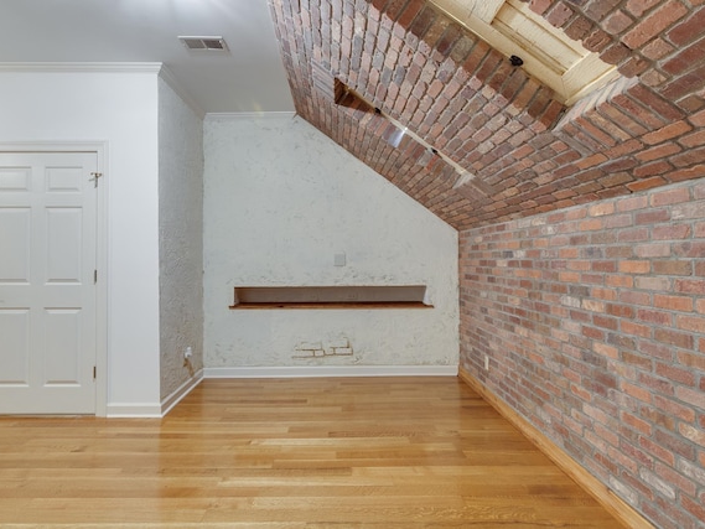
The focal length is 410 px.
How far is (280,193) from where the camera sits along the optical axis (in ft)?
13.1

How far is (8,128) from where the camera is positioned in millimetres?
2985

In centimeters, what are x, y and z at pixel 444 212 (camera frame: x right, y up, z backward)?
(85, 48, -376)

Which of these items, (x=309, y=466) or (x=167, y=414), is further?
(x=167, y=414)

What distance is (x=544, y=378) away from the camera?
2.49 meters

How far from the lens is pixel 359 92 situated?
8.60ft

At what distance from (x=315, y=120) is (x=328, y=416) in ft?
8.43

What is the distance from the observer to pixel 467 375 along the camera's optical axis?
3791 millimetres

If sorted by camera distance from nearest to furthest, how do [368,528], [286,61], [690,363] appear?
[690,363] → [368,528] → [286,61]

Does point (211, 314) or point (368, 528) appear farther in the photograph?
point (211, 314)

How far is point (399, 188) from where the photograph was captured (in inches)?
157

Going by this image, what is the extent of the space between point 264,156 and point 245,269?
1120 millimetres

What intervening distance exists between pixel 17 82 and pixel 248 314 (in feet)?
8.29

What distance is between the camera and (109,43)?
270 centimetres

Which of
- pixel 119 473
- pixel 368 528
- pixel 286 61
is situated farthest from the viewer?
pixel 286 61

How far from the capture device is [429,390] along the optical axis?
11.6ft

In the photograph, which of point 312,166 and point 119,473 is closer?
point 119,473

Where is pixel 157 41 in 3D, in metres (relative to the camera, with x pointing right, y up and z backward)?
(-1.28, 1.46, -2.67)

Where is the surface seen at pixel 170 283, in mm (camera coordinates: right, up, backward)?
(-1449, -148, -3231)

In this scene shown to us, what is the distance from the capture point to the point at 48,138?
298cm

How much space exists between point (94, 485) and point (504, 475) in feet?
7.08

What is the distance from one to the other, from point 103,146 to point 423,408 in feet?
10.2

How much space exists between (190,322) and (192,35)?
2.28 metres
